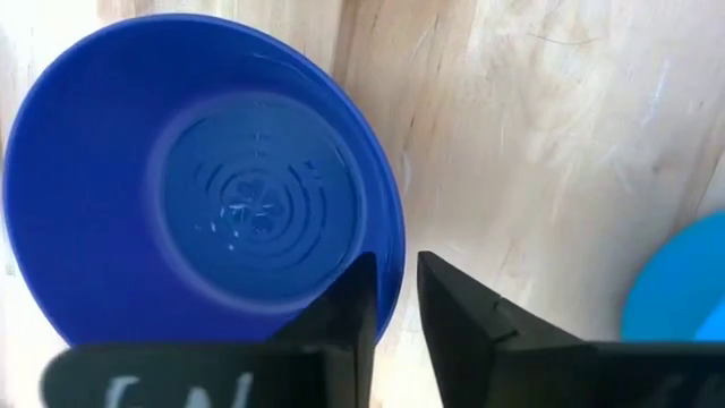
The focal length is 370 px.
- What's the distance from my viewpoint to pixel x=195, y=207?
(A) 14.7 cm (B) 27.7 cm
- A
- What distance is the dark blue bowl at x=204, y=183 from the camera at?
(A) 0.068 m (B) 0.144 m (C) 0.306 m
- B
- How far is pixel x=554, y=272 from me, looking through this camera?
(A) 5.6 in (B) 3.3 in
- A
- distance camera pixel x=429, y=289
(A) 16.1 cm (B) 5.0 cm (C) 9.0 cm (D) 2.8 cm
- C
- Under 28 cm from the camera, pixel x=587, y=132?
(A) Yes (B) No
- A
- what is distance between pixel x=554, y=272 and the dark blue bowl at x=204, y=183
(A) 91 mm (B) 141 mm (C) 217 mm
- B
